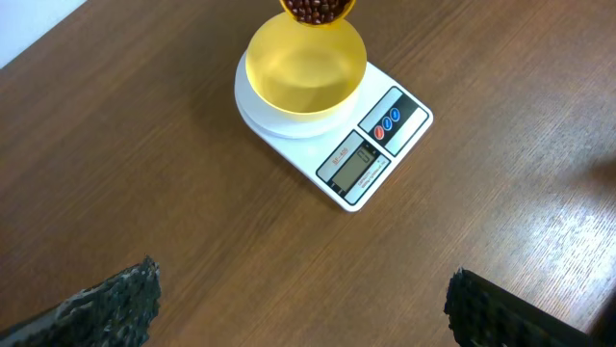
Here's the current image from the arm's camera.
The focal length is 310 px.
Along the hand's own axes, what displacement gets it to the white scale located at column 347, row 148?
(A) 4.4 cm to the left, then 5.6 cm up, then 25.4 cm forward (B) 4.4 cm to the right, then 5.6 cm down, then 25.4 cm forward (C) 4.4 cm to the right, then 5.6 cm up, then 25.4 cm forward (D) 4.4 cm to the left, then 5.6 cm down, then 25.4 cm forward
(B) 4.4 cm to the right, then 5.6 cm down, then 25.4 cm forward
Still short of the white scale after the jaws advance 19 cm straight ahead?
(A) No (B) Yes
(B) Yes
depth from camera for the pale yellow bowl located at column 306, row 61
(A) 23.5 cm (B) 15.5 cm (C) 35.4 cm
(C) 35.4 cm
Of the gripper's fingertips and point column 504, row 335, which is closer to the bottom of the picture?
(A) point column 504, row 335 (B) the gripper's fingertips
(A) point column 504, row 335
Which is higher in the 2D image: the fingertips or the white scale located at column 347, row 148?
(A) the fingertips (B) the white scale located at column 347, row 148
(B) the white scale located at column 347, row 148
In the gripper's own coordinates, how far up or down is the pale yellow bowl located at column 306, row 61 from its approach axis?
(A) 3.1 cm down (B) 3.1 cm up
(B) 3.1 cm up
